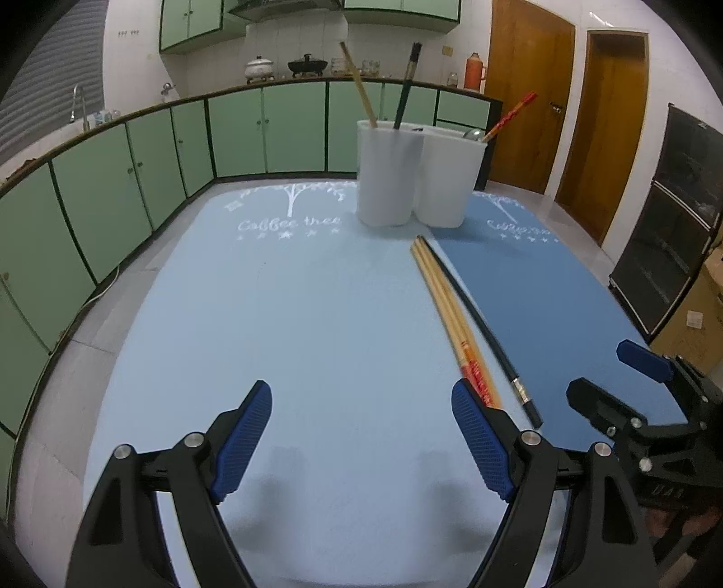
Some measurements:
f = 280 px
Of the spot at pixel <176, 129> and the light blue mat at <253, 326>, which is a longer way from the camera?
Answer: the spot at pixel <176, 129>
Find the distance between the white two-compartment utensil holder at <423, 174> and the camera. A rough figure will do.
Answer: ~29 centimeters
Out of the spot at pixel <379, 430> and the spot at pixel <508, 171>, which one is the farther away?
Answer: the spot at pixel <508, 171>
